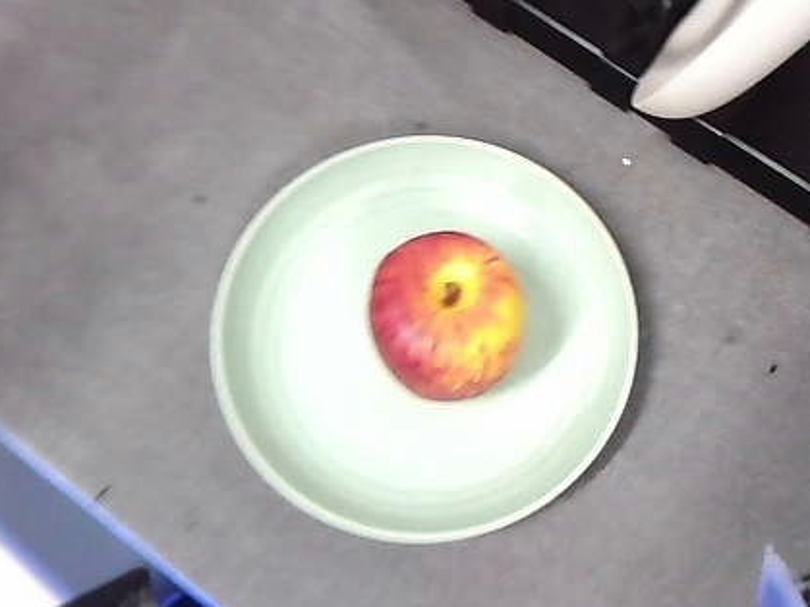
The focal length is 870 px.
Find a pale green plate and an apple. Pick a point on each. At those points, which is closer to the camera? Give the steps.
Pale green plate: pixel (381, 462), depth ≈ 41.7 cm
Apple: pixel (445, 292), depth ≈ 36.1 cm
Depths: 36.1 < 41.7
Closer: apple
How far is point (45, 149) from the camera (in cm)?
46.4
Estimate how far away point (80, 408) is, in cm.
43.3
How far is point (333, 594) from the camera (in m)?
0.410
